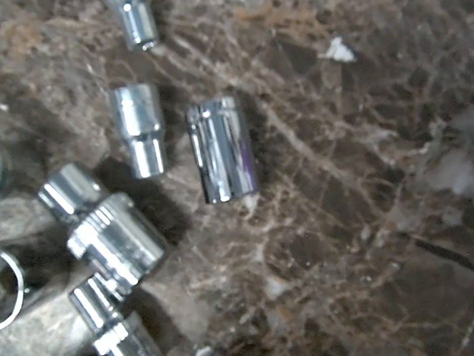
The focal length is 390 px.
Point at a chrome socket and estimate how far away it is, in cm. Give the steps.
Location: (227, 139)
Edges: (194, 155), (250, 143)
Apparent span = sqrt((250 - 194)**2 + (155 - 143)**2) = 57 px
Actual span ~ 1.2 cm
Depth = focal length * actual span / apparent span = 390 * 1.2 / 57 = 8.2 cm
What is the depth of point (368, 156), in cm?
9.4
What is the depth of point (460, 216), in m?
0.095
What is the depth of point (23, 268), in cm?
8.0
